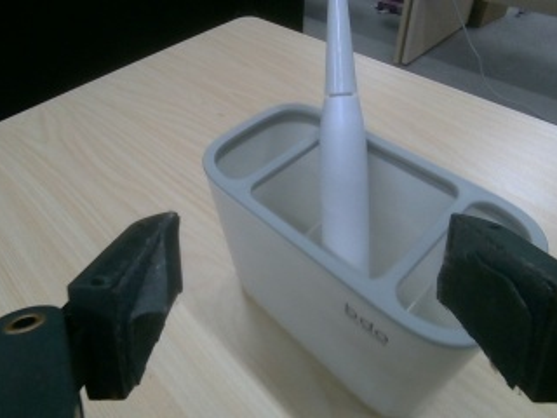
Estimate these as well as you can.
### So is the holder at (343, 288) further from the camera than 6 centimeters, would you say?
yes

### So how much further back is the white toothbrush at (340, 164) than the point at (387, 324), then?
4.7 centimeters

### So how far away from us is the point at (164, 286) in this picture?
8.5 centimeters

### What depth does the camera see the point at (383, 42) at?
189.4 centimeters

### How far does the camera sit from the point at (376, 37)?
193.4 centimeters

